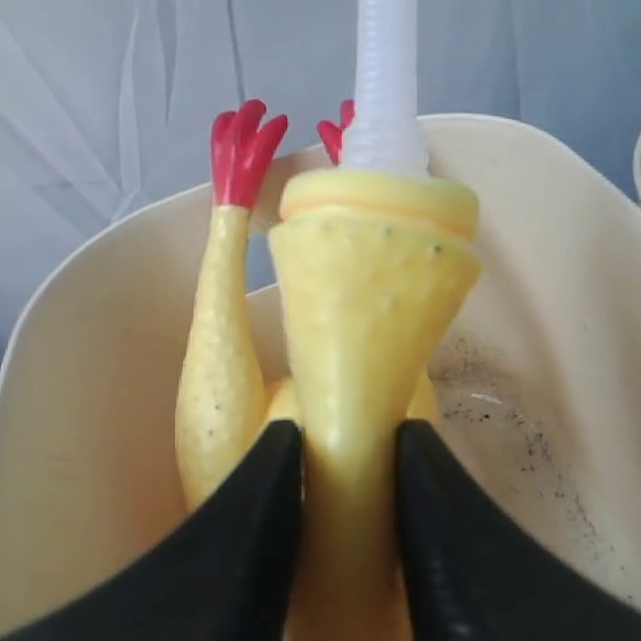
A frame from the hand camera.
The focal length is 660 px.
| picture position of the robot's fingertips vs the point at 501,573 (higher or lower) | higher |
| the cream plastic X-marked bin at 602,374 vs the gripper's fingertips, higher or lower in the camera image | higher |
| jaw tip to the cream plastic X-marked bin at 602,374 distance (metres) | 0.12 |
